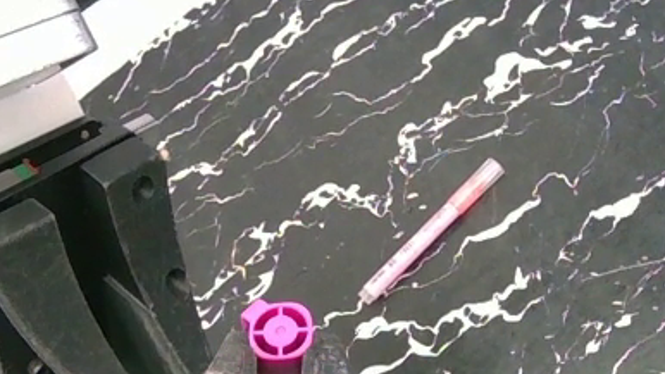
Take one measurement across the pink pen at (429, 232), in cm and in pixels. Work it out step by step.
Real size ≈ 12.1 cm
Endpoints: (362, 302), (497, 164)
Size in pixels = √((497 - 362)² + (302 - 164)²) = 193 px
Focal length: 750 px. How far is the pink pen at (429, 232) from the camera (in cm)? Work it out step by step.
Depth = focal length · real size / size in pixels = 750 · 12.1 / 193 = 47.0 cm
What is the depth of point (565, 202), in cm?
44.7
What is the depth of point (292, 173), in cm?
53.9
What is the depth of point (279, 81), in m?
0.58
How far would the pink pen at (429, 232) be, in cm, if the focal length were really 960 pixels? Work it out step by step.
Depth = focal length · real size / size in pixels = 960 · 12.1 / 193 = 60.2 cm
